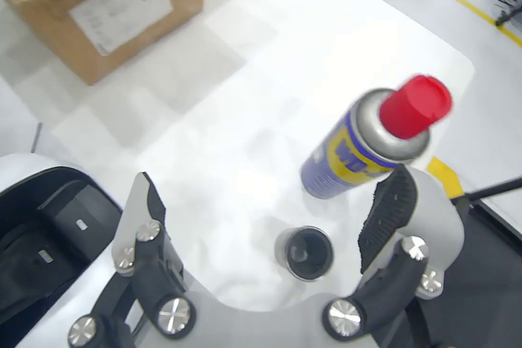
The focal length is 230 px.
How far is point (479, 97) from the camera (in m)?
1.23
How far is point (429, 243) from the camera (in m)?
0.07
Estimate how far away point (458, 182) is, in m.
1.03
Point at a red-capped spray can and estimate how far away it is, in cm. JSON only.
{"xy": [352, 149], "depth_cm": 17.1}
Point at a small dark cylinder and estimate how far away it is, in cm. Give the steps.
Position in the image: (307, 251)
Edge pixels: (289, 271), (321, 231)
Size in pixels = √((321 − 289)² + (271 − 231)²) = 51 px
Physical size ≈ 5.0 cm
Distance from the camera = focal length × physical size / size in pixels = 230 × 5.0 / 51 = 22.5 cm
